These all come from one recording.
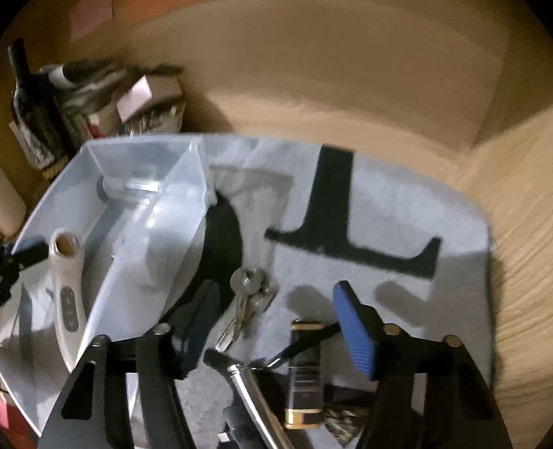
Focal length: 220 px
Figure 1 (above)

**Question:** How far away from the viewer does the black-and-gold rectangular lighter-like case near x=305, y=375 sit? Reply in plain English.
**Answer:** Depth: 12.1 centimetres.

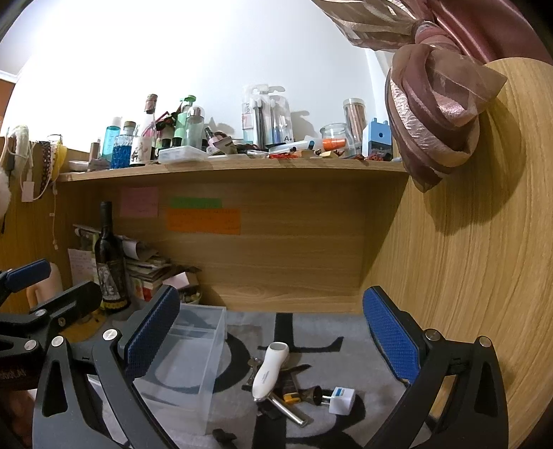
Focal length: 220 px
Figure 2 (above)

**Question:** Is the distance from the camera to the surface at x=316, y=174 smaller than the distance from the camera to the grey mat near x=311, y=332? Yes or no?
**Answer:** yes

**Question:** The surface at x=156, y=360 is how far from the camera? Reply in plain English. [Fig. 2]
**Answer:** About 29.5 centimetres.

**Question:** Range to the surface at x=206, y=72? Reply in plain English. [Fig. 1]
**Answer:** Depth: 25.0 centimetres.

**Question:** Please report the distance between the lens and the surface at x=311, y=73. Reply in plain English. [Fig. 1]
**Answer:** About 22.6 centimetres.

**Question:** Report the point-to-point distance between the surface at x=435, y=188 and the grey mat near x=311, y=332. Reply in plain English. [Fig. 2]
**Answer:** 37.5 centimetres or so.

